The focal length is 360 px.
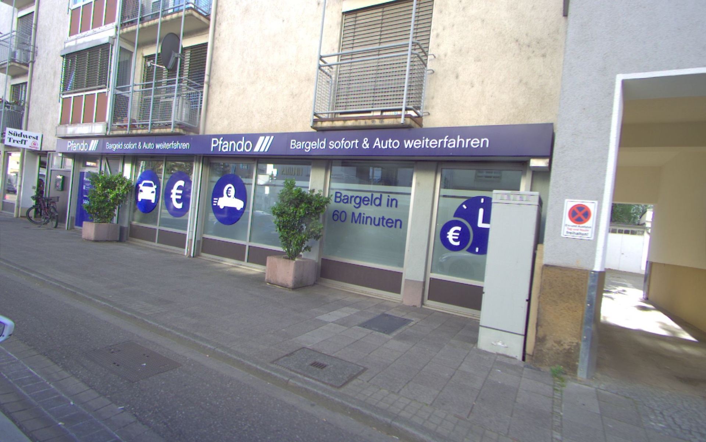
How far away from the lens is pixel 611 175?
381 cm

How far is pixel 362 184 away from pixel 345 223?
1.63 metres

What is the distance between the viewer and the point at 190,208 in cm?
916

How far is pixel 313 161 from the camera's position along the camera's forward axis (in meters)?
7.40

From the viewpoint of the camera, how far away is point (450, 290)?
603 cm

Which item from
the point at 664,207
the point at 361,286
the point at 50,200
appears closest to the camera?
the point at 361,286

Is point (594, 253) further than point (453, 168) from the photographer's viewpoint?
No

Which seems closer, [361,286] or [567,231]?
[567,231]

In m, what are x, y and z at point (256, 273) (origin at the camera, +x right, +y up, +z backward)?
(-2.15, -0.89, -7.98)

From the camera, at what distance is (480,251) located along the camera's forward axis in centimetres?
585

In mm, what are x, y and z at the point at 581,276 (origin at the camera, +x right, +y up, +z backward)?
(2413, -469, -3859)

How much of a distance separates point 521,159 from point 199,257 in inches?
296

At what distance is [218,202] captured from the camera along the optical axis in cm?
891

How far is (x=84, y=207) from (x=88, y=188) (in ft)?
8.08

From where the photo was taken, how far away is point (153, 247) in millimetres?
10078

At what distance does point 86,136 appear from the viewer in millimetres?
10816

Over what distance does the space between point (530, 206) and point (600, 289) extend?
110 centimetres

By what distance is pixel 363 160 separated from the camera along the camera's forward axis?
672 centimetres

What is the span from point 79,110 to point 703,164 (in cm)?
1670

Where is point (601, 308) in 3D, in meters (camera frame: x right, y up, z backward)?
(2.61, -0.79, -3.83)

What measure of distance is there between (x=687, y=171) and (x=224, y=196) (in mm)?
11549

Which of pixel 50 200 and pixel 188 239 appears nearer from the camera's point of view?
pixel 188 239

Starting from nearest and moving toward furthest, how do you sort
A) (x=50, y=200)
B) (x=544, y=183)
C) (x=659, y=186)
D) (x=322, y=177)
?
(x=544, y=183)
(x=322, y=177)
(x=659, y=186)
(x=50, y=200)
